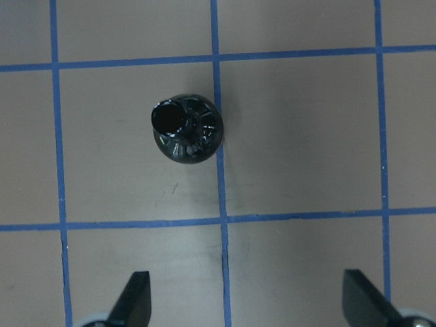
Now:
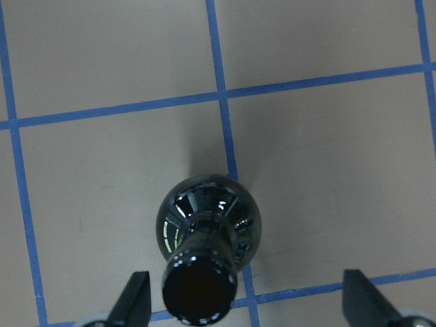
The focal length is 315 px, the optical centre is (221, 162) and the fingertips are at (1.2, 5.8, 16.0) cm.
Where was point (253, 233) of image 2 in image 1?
[216, 138]
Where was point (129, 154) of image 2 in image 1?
[140, 97]
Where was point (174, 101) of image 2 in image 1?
[179, 59]
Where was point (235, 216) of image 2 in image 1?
[206, 121]
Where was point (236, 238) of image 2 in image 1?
[202, 132]
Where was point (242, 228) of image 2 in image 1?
[208, 130]
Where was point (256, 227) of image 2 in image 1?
[218, 136]
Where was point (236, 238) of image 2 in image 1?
[201, 131]
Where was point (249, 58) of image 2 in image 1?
[239, 31]
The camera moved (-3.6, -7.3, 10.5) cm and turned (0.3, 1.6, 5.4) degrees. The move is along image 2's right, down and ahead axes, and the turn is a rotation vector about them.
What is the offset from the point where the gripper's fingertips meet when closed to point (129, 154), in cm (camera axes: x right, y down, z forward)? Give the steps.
Same point in image 1: (140, 97)
Lens distortion: small
Without the rotation = (140, 97) rotated by (-0.3, -1.6, -5.4) degrees = (125, 107)
Disparity in y = 107 - 154 = -47 px
Pixels from centre = 107 - 162 = -55 px
Depth = (focal length * move down - pixels from centre * move ahead) / disparity = (315 * (-7.3) - (-55) * 10.5) / (-47) = (-2299.5 - (-577.5)) / (-47) = -1722 / (-47) = 36.6 cm
Right of the camera = (x - centre x) * depth / focal length = (129 - 221) * 36.6 / 315 = -10.7 cm
Down from the camera = (y - centre y) * depth / focal length = (154 - 162) * 36.6 / 315 = -0.9 cm
From the fingertips = (right, down, depth) - fingertips = (-10.7, -0.9, 36.6) - (1.2, 5.8, 16.0) = (-11.9, -6.7, 20.6) cm
Between the fingers? no
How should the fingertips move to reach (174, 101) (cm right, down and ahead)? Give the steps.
Same point in image 1: (179, 59)
Lens distortion: small
Without the rotation = (179, 59) rotated by (-0.3, -1.6, -5.4) degrees = (161, 65)
Disparity in y = 65 - 101 = -36 px
Pixels from centre = 65 - 162 = -97 px
Depth = (focal length * move down - pixels from centre * move ahead) / disparity = (315 * (-7.3) - (-97) * 10.5) / (-36) = (-2299.5 - (-1018.5)) / (-36) = -1281 / (-36) = 35.6 cm
Right of the camera = (x - centre x) * depth / focal length = (174 - 221) * 35.6 / 315 = -5.3 cm
Down from the camera = (y - centre y) * depth / focal length = (101 - 162) * 35.6 / 315 = -6.9 cm
From the fingertips = (right, down, depth) - fingertips = (-5.3, -6.9, 35.6) - (1.2, 5.8, 16.0) = (-6.5, -12.7, 19.6) cm
Between the fingers? no
